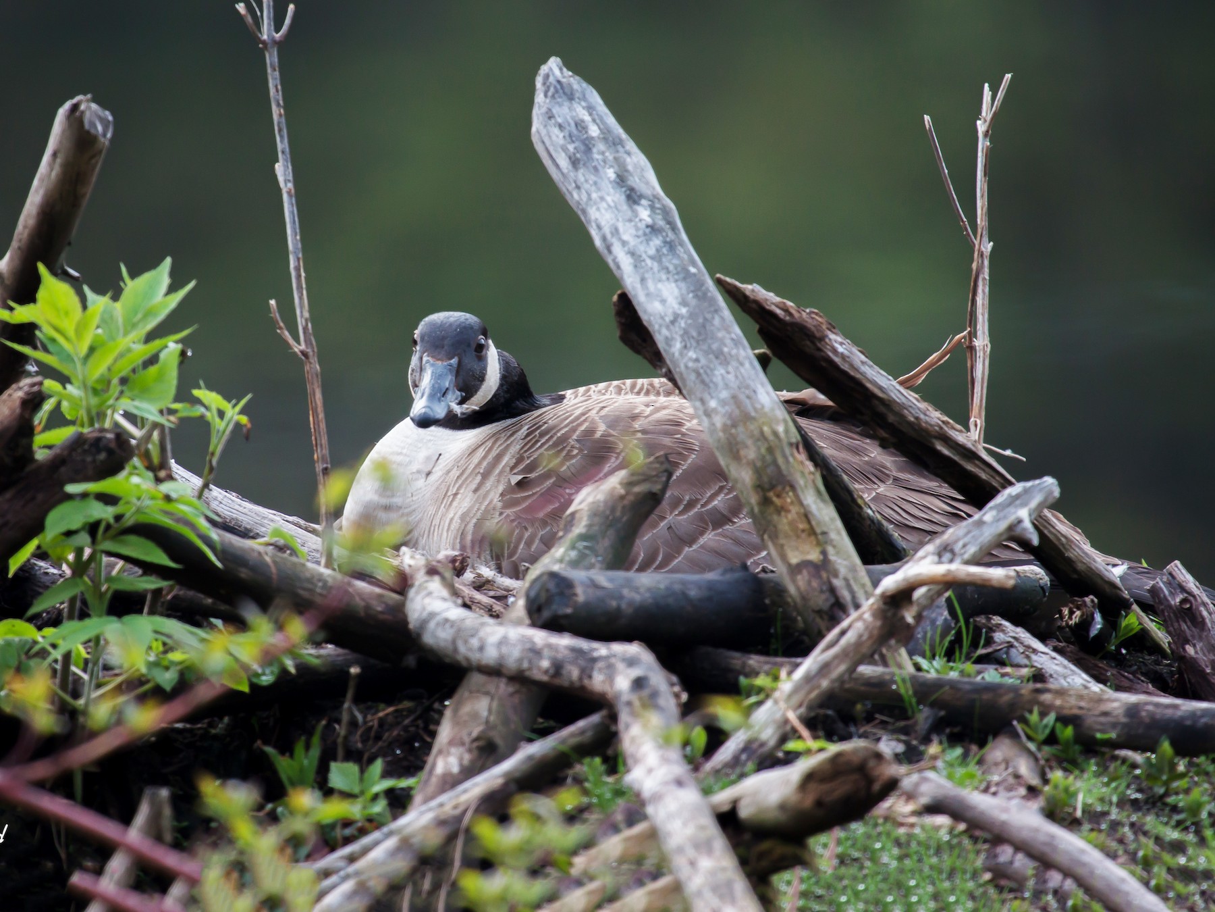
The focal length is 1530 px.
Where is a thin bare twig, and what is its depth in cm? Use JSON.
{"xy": [948, 182], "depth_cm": 132.2}
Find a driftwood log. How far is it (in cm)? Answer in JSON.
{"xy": [703, 378], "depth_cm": 99.2}
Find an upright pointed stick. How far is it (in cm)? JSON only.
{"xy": [978, 259], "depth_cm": 130.7}
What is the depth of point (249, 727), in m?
0.959
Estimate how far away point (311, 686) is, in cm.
94.6
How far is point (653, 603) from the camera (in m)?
0.907
